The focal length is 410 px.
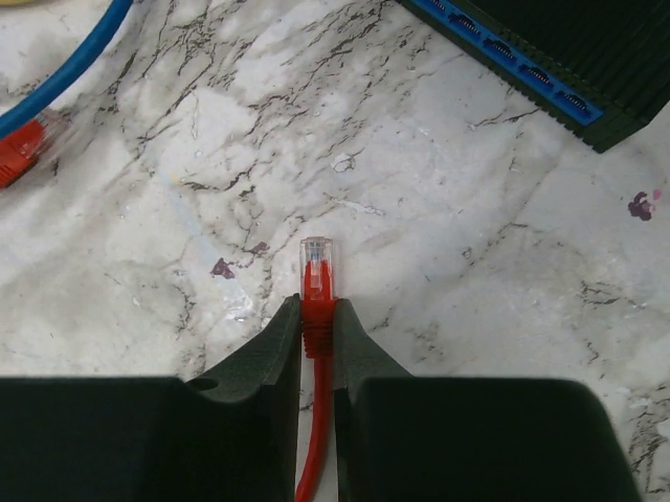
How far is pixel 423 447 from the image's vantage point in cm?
3.0

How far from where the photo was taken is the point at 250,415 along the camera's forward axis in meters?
0.06

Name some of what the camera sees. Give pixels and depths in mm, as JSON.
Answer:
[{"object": "red plug", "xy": [316, 274], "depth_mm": 147}]

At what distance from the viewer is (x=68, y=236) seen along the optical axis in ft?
0.56

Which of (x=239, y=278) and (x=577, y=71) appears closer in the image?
(x=577, y=71)

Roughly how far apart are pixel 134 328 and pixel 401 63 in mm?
147

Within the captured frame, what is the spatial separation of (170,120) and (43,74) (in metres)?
0.06

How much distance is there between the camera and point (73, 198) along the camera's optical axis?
0.557 ft

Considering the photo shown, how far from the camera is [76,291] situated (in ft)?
0.55

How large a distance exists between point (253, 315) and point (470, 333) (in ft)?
0.27

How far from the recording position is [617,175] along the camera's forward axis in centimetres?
14.2

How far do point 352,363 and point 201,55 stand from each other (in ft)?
0.46

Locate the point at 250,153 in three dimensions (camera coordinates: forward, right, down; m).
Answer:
(0.160, -0.034, -0.040)

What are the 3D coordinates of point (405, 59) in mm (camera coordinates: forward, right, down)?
(152, 25, -73)

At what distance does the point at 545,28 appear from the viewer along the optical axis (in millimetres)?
121

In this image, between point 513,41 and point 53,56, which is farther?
point 53,56

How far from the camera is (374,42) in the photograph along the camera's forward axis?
0.505 feet

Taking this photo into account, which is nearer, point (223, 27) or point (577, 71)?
point (577, 71)
